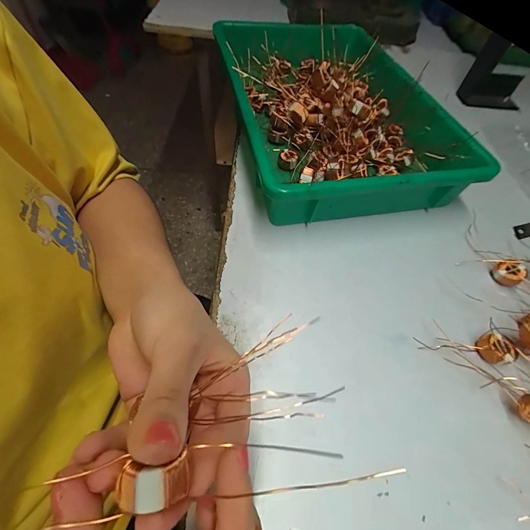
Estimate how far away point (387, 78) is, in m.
0.34
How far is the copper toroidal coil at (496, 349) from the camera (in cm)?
22.5
